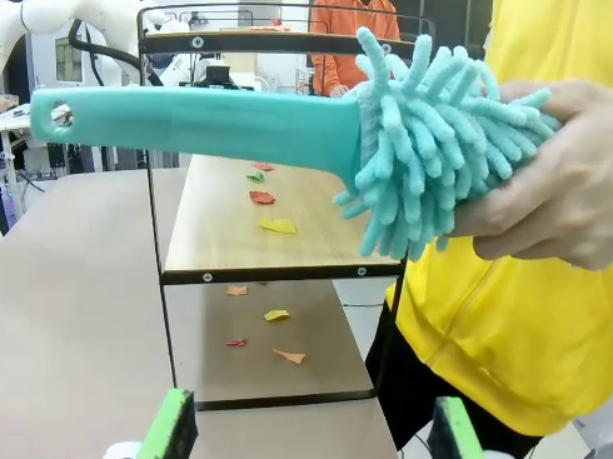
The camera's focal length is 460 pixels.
* **depth reading for pixel [347, 263]:** 34.7 cm
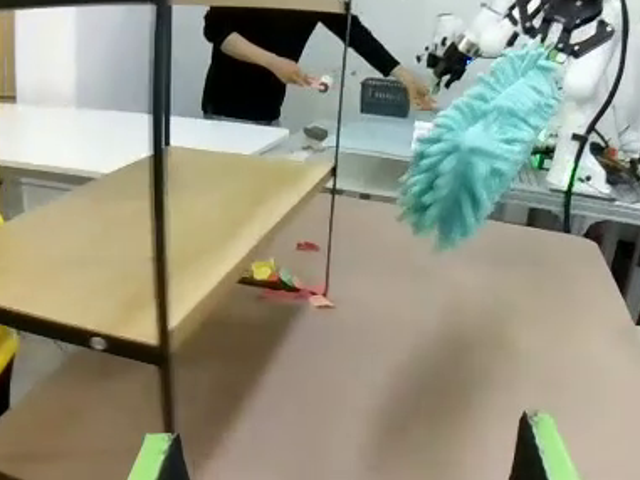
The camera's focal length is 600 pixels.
* **depth reading for pixel [447, 452]:** 46.7 cm
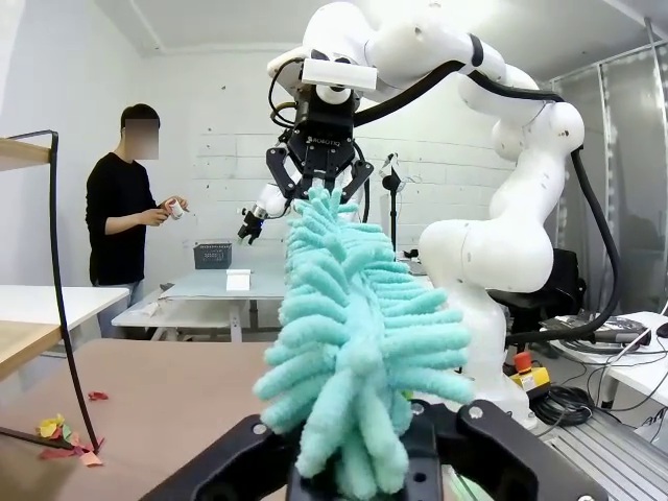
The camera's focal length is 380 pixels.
* **depth reading for pixel [109, 425]:** 40.2 cm
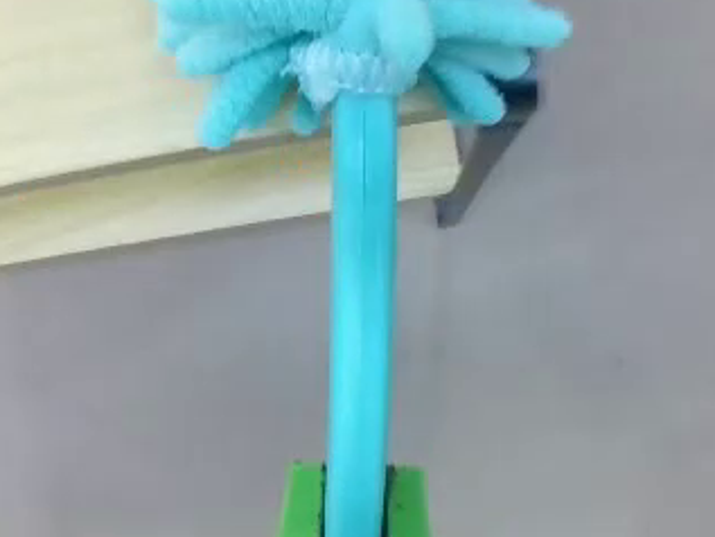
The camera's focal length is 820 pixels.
* **depth reading for pixel [702, 499]:** 47.9 cm
